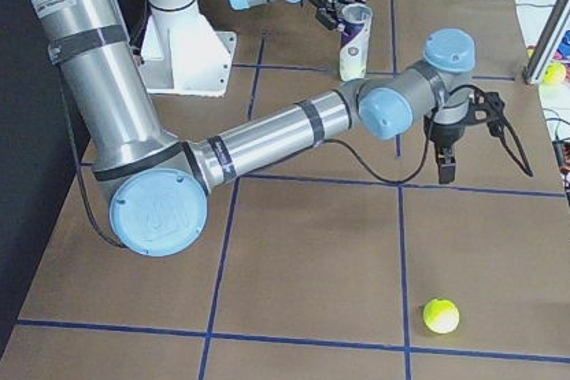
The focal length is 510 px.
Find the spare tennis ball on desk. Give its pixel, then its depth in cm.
(555, 74), 155.0 cm
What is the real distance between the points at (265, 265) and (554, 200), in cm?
70.5
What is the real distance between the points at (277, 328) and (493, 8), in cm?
125.7
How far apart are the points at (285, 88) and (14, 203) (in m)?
0.741
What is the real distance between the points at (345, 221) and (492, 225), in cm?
34.2
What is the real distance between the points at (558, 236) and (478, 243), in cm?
18.4
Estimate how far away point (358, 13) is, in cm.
132.1
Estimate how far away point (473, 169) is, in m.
1.267
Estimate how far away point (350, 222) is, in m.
1.176
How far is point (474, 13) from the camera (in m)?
1.632
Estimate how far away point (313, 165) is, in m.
1.271
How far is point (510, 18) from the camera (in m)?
1.622
